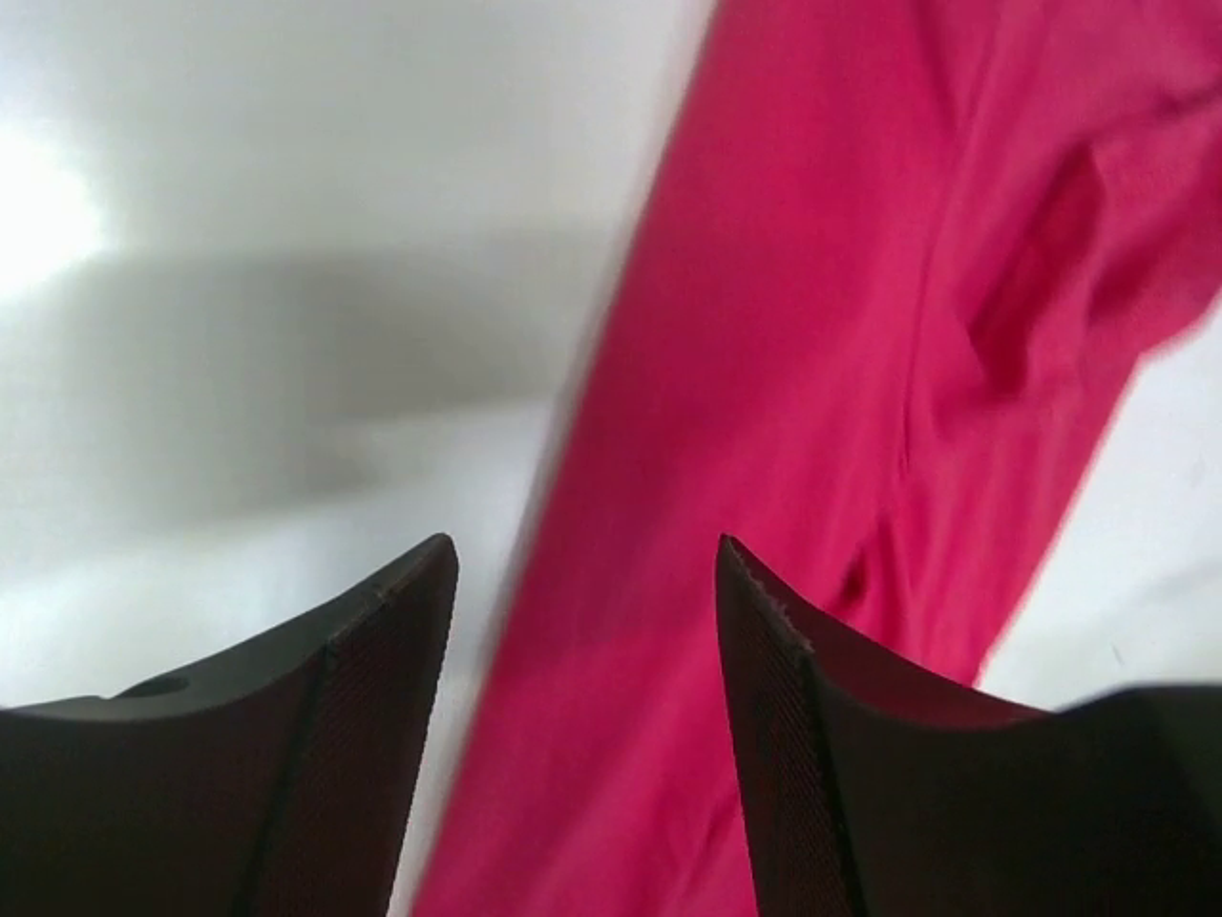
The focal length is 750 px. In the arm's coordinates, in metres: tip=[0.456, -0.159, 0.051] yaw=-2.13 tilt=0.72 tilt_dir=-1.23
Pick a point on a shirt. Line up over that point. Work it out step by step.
Shirt: at (860, 383)
Spot straight below the gripper: (517, 494)
Gap right in the picture ~ 0.101 m
Gap up in the picture ~ 0.018 m
Picture right, in the arm's axes = (cos(yaw), sin(yaw)) = (cos(-2.13), sin(-2.13)) = (-0.531, -0.848)
Picture up, in the arm's axes = (-sin(yaw), cos(yaw)) = (0.848, -0.531)
Move = gap right * picture right + gap up * picture up = 0.101 * (-0.531, -0.848) + 0.018 * (0.848, -0.531) = (-0.038, -0.095) m
Goal = tip + move = (0.456, -0.159) + (-0.038, -0.095) = (0.418, -0.254) m
Length of the move = sqrt((-0.038)**2 + (-0.095)**2) = 0.102 m
Lined up before moving (within 0.02 m)? 0.102 >= 0.02, so no
